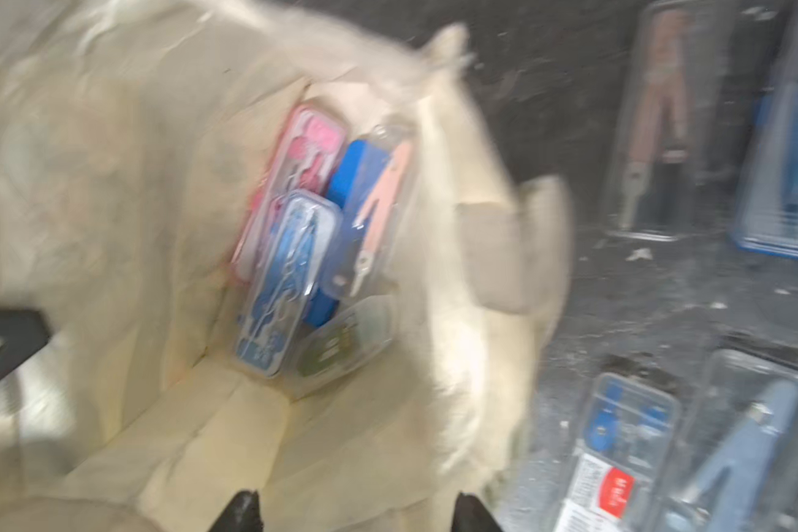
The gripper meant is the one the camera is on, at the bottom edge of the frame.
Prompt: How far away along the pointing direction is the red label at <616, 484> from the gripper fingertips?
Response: approximately 0.110 meters

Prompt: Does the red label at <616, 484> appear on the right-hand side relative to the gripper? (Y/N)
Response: Y

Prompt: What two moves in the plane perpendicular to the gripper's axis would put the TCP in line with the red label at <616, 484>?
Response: 0.151 meters to the right and 0.129 meters down

